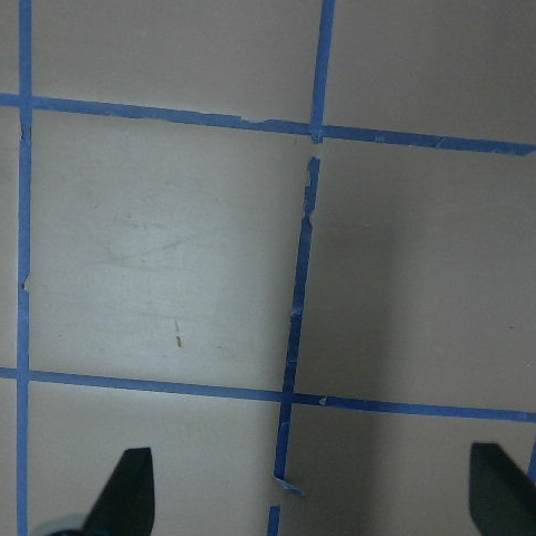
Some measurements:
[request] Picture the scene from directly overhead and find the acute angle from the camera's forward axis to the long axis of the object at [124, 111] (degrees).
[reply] 83
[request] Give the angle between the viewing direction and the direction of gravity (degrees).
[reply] 11
